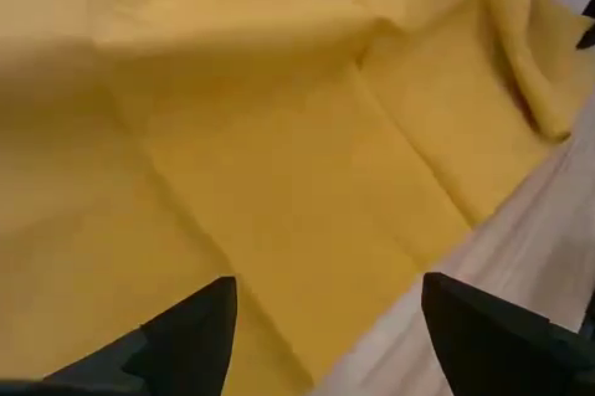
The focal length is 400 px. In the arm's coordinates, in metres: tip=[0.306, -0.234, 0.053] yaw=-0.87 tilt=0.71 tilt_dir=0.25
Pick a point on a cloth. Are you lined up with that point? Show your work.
Cloth: pixel (158, 143)
Where the gripper would land, going straight down: (264, 308)
Gap right in the picture ≈ -0.049 m
Gap up in the picture ≈ 0.066 m
Picture right, in the arm's axes = (cos(yaw), sin(yaw)) = (cos(-0.87), sin(-0.87)) = (0.645, -0.764)
Picture up, in the arm's axes = (-sin(yaw), cos(yaw)) = (0.764, 0.645)
Move = gap right * picture right + gap up * picture up = -0.049 * (0.645, -0.764) + 0.066 * (0.764, 0.645) = (0.019, 0.080) m
Goal = tip + move = (0.306, -0.234) + (0.019, 0.080) = (0.325, -0.154) m
Length of the move = sqrt(0.019^2 + 0.080^2) = 0.082 m
Lined up (within 0.02 m)? 0.082 >= 0.02, so no
